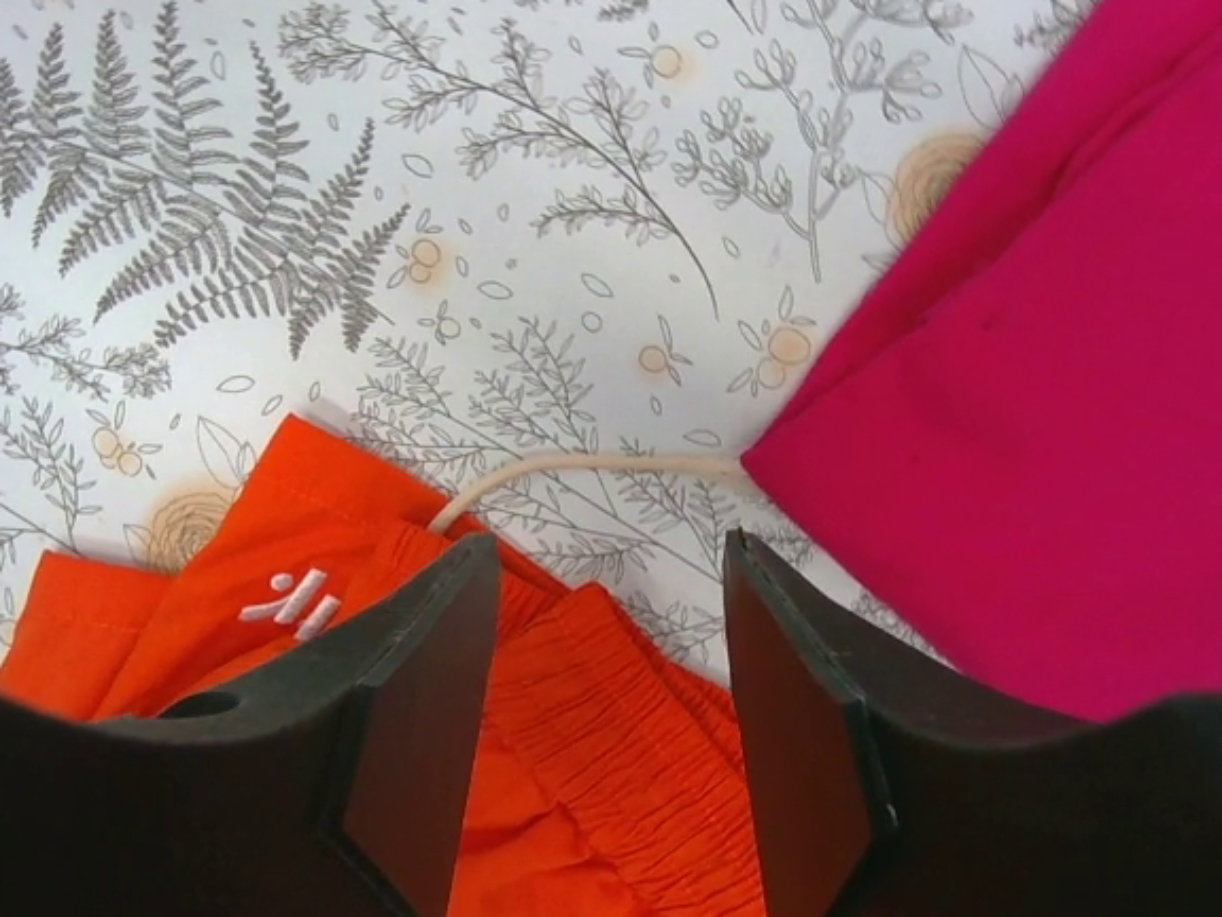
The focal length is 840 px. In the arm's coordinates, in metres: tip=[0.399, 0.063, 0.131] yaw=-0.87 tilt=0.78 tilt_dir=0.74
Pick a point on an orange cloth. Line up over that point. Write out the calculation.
Orange cloth: at (607, 818)
Where the gripper would land: (627, 472)
Error right in the picture ≈ -0.005 m
Error up in the picture ≈ -0.100 m
Picture right, in the arm's axes = (cos(yaw), sin(yaw)) = (cos(-0.87), sin(-0.87)) = (0.645, -0.764)
Picture up, in the arm's axes = (-sin(yaw), cos(yaw)) = (0.764, 0.645)
Move = error right × picture right + error up × picture up = -0.005 × (0.645, -0.764) + (-0.100) × (0.764, 0.645) = (-0.080, -0.061) m
Target = tip + move = (0.399, 0.063) + (-0.080, -0.061) = (0.319, 0.002) m
Distance to move = √((-0.080)² + (-0.061)²) = 0.101 m
Lined up before the move (within 0.02 m)? 0.101 ≥ 0.02, so no
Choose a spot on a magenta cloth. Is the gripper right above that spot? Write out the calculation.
Magenta cloth: at (1036, 444)
Where the gripper would land: (627, 472)
Error right in the picture ≈ 0.116 m
Error up in the picture ≈ 0.012 m
Picture right, in the arm's axes = (cos(yaw), sin(yaw)) = (cos(-0.87), sin(-0.87)) = (0.645, -0.764)
Picture up, in the arm's axes = (-sin(yaw), cos(yaw)) = (0.764, 0.645)
Move = error right × picture right + error up × picture up = 0.116 × (0.645, -0.764) + 0.012 × (0.764, 0.645) = (0.084, -0.081) m
Target = tip + move = (0.399, 0.063) + (0.084, -0.081) = (0.483, -0.018) m
Distance to move = √(0.084² + (-0.081)²) = 0.117 m
Lined up (within 0.02 m)? 0.117 ≥ 0.02, so no
